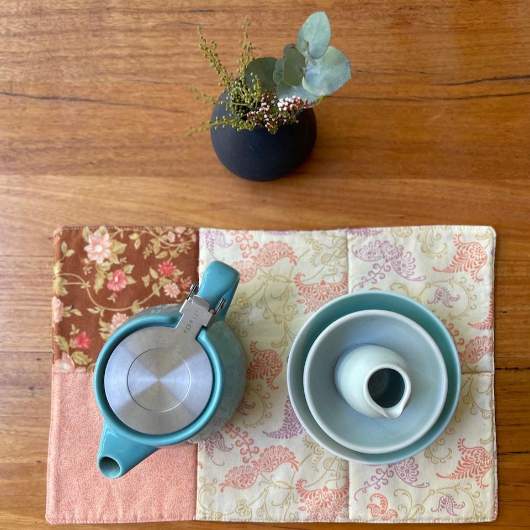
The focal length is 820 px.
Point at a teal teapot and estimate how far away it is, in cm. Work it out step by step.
Position in the image: (170, 374)
Edges: (104, 475), (238, 273)
Apparent size = sqrt((238 - 104)**2 + (475 - 273)**2) = 242 px
Physical size ~ 20.5 cm
Depth = focal length * physical size / apparent size = 820 * 20.5 / 242 = 69.5 cm
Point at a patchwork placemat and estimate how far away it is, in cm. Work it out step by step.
Position in the image: (265, 412)
Edges: (56, 375), (490, 375)
Apparent size = 490 - 56 = 434 px
Physical size ~ 41.7 cm
Depth = focal length * physical size / apparent size = 820 * 41.7 / 434 = 78.8 cm
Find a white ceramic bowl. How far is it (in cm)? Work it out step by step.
Position in the image: (419, 376)
Edges: (337, 319), (412, 443)
Apparent size = sqrt((412 - 337)**2 + (443 - 319)**2) = 145 px
Physical size ~ 12.6 cm
Depth = focal length * physical size / apparent size = 820 * 12.6 / 145 = 71.3 cm
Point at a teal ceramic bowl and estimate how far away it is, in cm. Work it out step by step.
Position in the image: (348, 309)
Edges: (287, 377), (457, 360)
Apparent size = sqrt((457 - 287)**2 + (377 - 360)**2) = 171 px
Physical size ~ 15.3 cm
Depth = focal length * physical size / apparent size = 820 * 15.3 / 171 = 73.4 cm
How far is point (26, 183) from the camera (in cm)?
81.0
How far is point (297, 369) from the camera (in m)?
0.73
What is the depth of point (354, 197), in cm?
80.5
